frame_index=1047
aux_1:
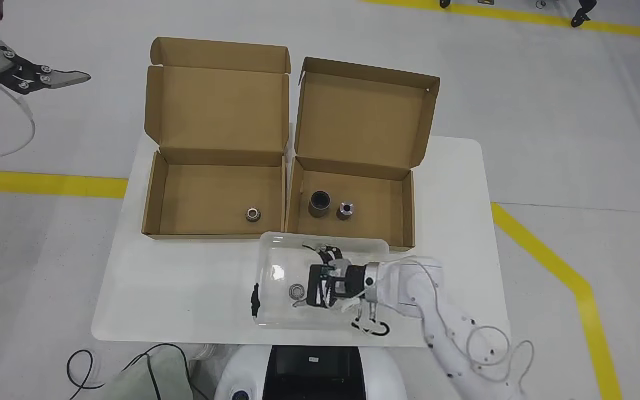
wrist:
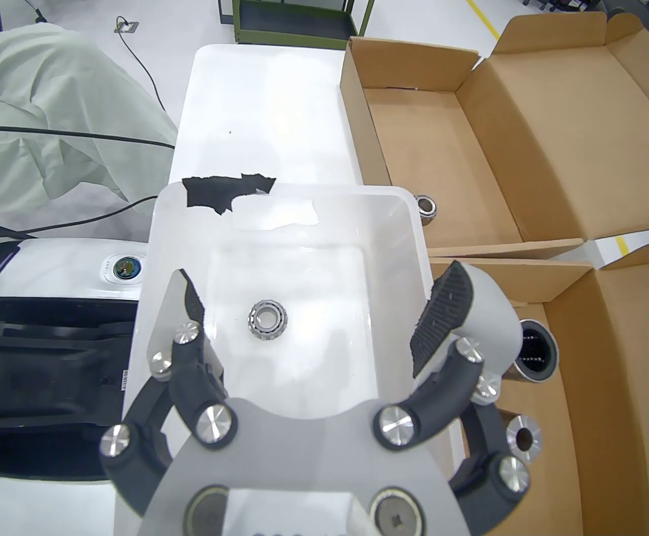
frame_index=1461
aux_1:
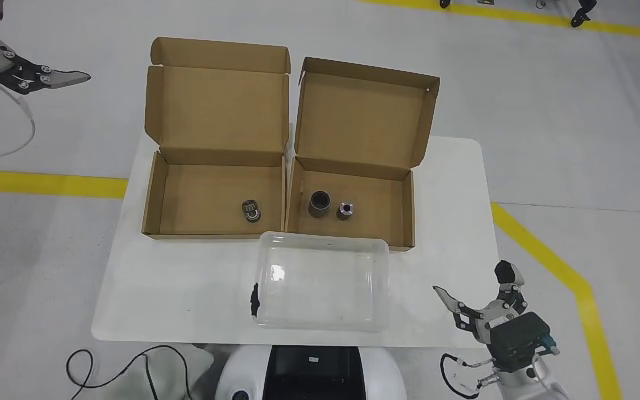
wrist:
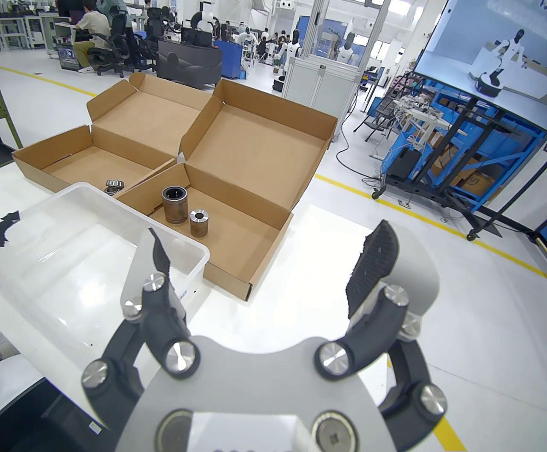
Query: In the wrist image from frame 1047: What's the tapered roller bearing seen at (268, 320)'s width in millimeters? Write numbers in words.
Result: Thirty-seven millimetres
